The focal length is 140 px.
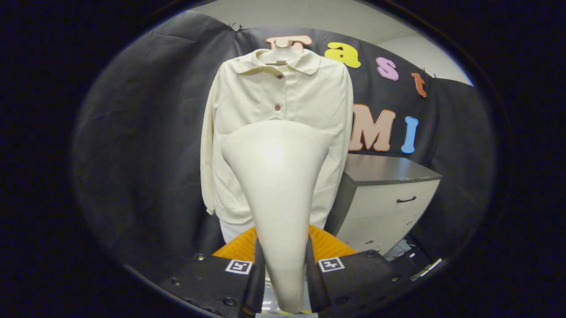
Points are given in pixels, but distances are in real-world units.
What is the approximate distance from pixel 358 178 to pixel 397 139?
0.688 meters

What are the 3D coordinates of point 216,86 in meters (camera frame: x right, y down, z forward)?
(-0.191, -0.234, 0.295)

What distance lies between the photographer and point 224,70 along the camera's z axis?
28.1 cm

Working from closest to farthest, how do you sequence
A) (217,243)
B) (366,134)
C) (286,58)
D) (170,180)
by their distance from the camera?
1. (286,58)
2. (170,180)
3. (217,243)
4. (366,134)

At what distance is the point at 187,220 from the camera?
1.516 feet

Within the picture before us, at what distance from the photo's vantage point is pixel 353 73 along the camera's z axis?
23.31 inches

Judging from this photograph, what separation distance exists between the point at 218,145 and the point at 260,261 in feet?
1.059

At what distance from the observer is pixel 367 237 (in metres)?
0.430

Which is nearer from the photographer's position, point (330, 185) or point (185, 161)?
point (330, 185)

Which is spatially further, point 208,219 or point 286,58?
point 208,219

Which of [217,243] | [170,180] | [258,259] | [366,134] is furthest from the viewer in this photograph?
[366,134]

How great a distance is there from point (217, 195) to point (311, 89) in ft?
1.330

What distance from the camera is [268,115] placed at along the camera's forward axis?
1.035 feet

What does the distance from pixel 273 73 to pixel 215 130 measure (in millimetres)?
219

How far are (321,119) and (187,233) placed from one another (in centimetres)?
75.1

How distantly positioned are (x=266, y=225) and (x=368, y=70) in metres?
0.987

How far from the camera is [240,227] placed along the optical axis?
1.243 feet

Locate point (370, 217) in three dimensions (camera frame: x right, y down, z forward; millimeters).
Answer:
(282, 213, 385)

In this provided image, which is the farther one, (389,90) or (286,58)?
(389,90)

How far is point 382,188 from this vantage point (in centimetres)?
34.4

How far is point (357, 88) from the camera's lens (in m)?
0.626

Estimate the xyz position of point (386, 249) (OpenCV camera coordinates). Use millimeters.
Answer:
(581, 588, 508)

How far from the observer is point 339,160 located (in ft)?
1.152
